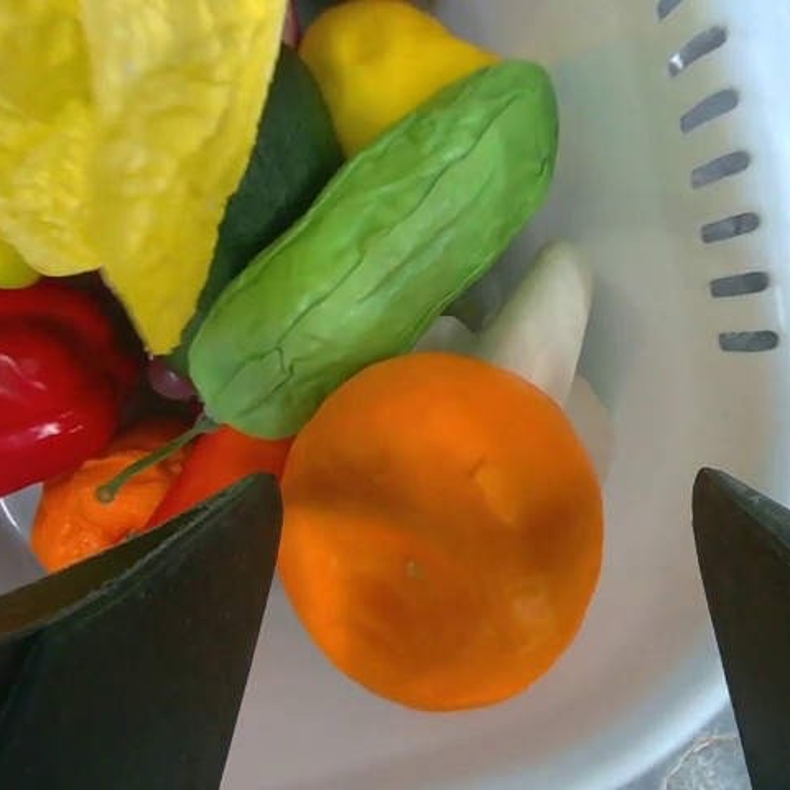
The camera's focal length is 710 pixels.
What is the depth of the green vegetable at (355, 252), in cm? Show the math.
Real size: about 4.0 cm
Edge pixels: (310, 208), (430, 325)
Size in pixels = sqrt((430 - 310)^2 + (325 - 208)^2) = 168 px
Distance = focal length * real size / size in pixels = 710 * 4.0 / 168 = 16.9 cm
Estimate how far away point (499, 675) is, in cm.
15.1
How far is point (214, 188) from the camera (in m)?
0.122
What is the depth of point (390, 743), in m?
0.159
